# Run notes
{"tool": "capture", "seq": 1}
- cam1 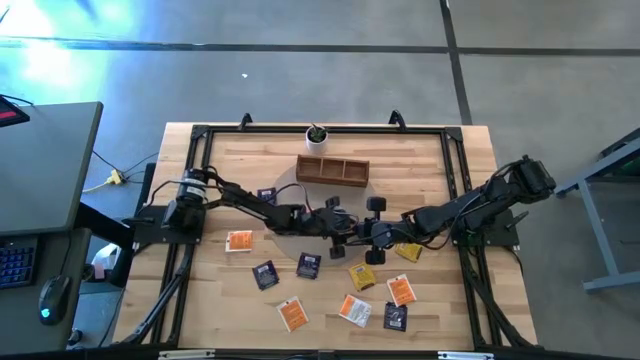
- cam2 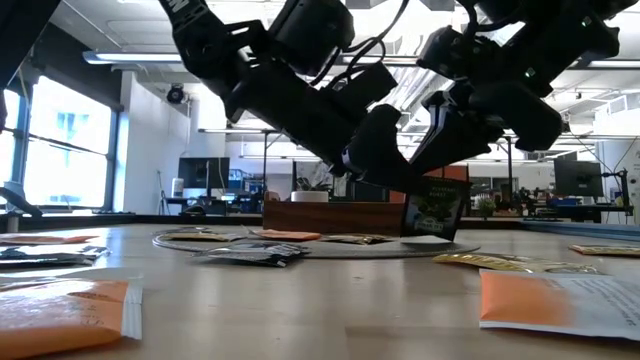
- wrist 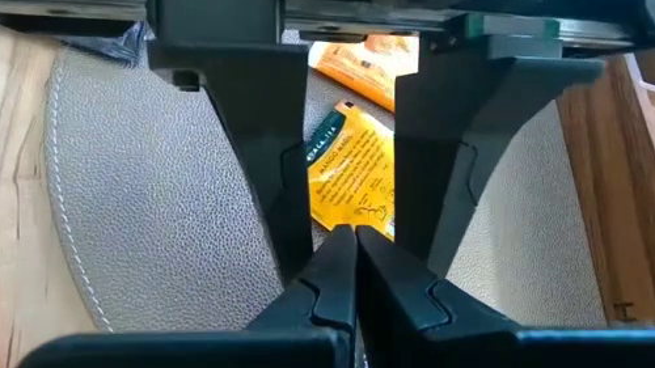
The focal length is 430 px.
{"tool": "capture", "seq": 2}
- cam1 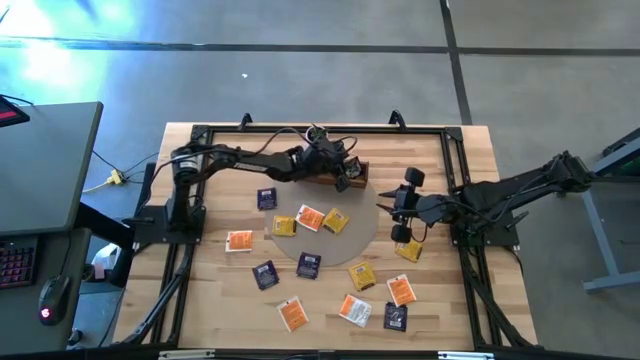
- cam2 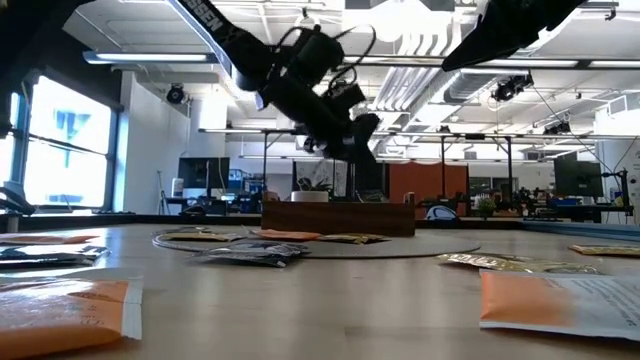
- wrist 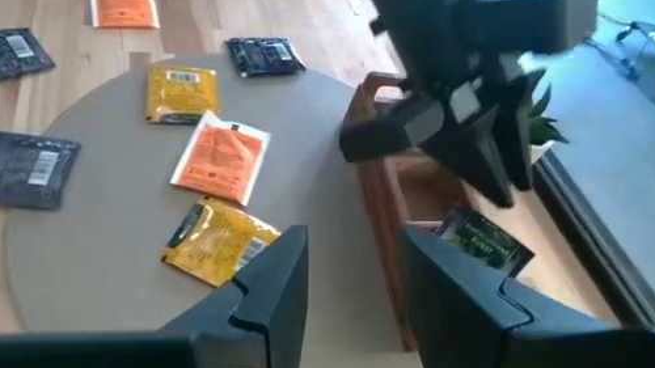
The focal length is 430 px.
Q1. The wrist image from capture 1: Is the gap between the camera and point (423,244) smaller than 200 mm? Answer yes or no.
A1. Yes

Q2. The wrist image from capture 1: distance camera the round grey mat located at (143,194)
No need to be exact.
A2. Approximately 165 mm

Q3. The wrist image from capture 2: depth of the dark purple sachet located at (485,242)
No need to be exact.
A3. Approximately 269 mm

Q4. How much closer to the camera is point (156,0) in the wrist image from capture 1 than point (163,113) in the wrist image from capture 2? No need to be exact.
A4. 304 mm

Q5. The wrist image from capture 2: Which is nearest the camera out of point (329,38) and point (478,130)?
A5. Point (478,130)

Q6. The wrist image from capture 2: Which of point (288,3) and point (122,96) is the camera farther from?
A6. Point (288,3)

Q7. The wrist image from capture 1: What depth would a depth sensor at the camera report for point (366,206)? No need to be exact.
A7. Approximately 192 mm

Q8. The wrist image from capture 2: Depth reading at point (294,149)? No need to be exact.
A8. Approximately 402 mm

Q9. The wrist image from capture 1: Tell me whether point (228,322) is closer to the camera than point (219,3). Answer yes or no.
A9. No

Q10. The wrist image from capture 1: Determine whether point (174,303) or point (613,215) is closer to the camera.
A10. Point (174,303)

